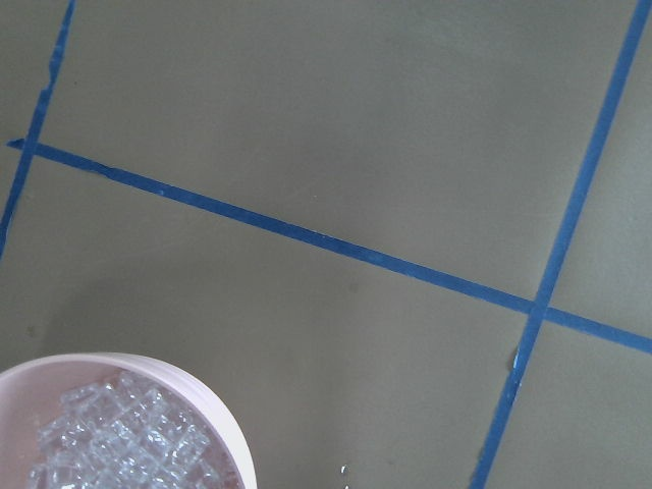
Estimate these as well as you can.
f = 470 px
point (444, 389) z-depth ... 34.2 centimeters
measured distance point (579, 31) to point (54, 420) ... 46.0 centimeters
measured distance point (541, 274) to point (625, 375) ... 9.2 centimeters
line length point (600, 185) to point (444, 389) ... 18.2 centimeters
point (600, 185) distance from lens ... 33.2 centimeters
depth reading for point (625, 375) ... 33.2 centimeters
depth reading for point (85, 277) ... 36.4 centimeters
